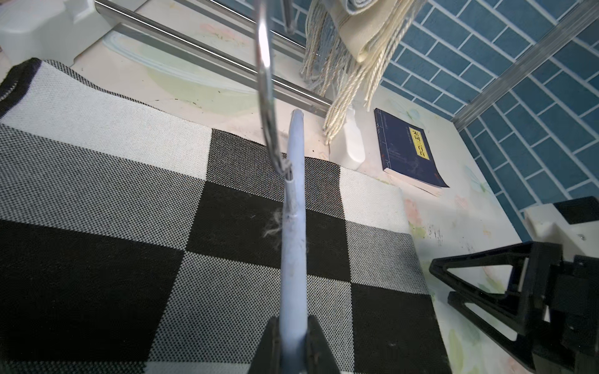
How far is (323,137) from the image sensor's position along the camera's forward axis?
347 mm

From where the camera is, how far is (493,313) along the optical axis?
0.17m

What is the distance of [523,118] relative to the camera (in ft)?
1.78

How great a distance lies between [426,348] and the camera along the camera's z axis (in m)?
0.23

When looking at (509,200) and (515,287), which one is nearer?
(515,287)

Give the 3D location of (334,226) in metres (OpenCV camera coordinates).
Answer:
(0.051, 0.031, 0.257)

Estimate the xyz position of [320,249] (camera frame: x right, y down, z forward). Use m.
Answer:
(0.031, 0.052, 0.234)

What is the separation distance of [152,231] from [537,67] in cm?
90.1

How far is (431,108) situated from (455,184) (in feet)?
1.12

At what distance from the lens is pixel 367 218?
0.948ft

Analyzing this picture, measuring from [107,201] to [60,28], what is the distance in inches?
8.35

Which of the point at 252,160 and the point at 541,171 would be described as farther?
the point at 541,171

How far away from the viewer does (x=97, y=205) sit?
16.8cm

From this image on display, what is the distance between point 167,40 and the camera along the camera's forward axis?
0.961 feet

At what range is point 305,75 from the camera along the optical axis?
41.9 cm

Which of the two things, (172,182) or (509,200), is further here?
(509,200)

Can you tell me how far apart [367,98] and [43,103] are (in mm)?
341

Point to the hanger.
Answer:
(293, 226)
